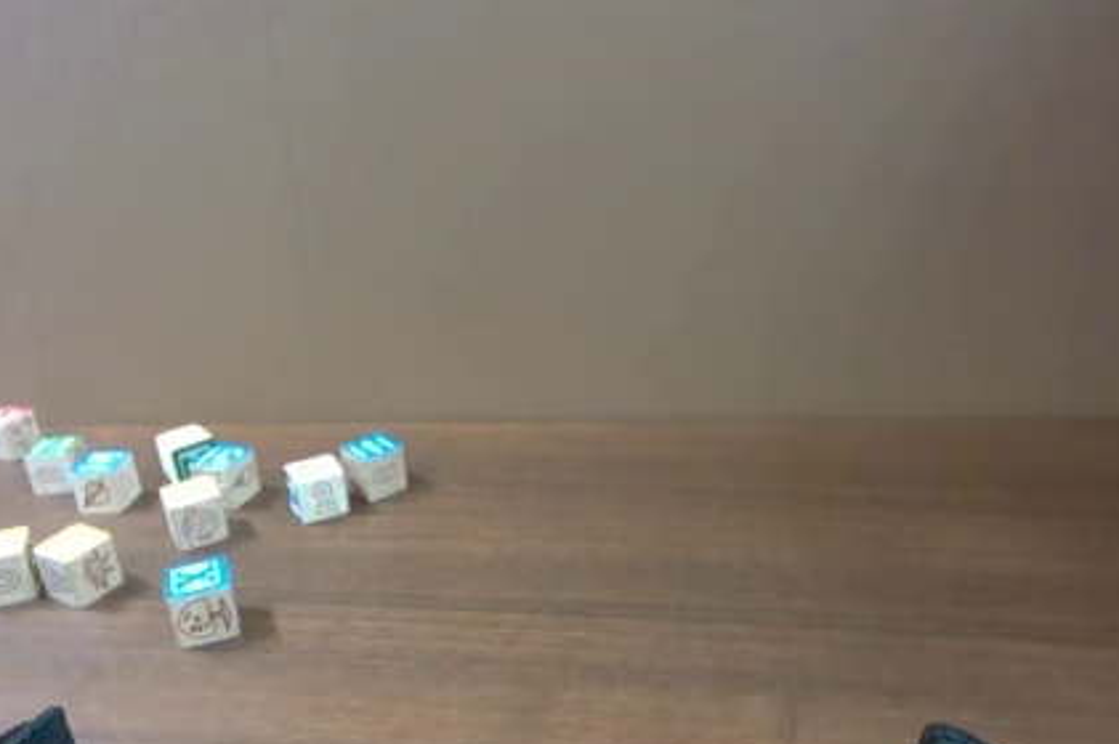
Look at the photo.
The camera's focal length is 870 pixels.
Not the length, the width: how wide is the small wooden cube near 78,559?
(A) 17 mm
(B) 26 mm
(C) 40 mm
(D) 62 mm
(C)
